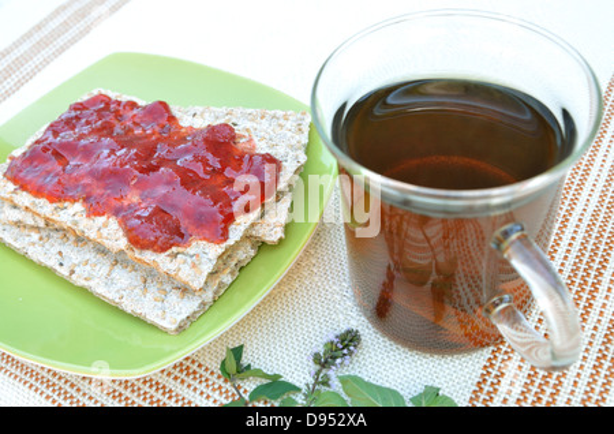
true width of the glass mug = 7.0 centimeters
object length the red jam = 9.8 centimeters
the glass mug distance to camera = 29.4 centimeters
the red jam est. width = 5.4 centimeters
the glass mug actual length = 10.7 centimeters
